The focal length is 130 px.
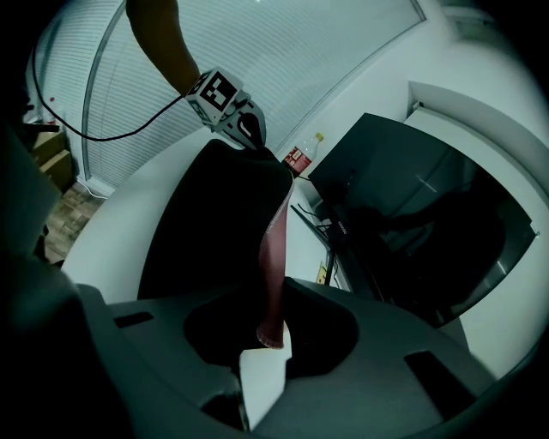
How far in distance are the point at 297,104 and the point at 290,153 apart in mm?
311

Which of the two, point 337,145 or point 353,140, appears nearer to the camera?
point 353,140

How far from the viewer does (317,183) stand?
19.53 inches

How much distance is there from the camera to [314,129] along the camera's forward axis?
1.856ft

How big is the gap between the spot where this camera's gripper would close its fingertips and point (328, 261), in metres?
0.357

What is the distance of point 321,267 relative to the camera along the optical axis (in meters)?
0.344

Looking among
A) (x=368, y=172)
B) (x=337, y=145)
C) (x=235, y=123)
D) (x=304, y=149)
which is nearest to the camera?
(x=235, y=123)

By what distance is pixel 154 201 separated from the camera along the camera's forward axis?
153 millimetres

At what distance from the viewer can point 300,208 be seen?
0.545 m

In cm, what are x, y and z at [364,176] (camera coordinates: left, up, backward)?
(-26.6, 12.3, -33.6)

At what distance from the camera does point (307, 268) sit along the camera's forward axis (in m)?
0.303

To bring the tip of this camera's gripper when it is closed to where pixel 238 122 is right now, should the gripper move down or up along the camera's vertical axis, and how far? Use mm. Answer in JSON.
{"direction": "up", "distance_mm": 257}

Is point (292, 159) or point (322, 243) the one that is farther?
point (322, 243)

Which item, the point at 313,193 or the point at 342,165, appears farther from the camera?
the point at 313,193

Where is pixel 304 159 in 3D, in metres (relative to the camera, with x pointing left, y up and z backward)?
(-0.096, 0.185, -0.395)

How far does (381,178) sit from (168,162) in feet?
1.703

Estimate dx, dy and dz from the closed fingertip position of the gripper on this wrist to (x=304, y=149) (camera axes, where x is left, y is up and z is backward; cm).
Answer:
(-10.2, 27.1, -28.0)

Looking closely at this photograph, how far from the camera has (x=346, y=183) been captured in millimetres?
387

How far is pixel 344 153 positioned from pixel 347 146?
0.036 m

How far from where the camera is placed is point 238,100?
0.656ft

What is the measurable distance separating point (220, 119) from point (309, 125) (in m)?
0.507

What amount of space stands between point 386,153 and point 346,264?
37.6 centimetres

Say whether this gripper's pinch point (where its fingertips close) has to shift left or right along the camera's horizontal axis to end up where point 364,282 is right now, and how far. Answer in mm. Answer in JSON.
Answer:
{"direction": "right", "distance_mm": 279}

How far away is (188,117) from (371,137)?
74.5 centimetres

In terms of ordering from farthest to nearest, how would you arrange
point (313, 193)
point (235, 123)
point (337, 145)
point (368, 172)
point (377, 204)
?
1. point (313, 193)
2. point (337, 145)
3. point (368, 172)
4. point (377, 204)
5. point (235, 123)

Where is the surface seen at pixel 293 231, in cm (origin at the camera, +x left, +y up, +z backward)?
(-5.4, -4.4, -37.8)

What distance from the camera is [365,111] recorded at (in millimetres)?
508
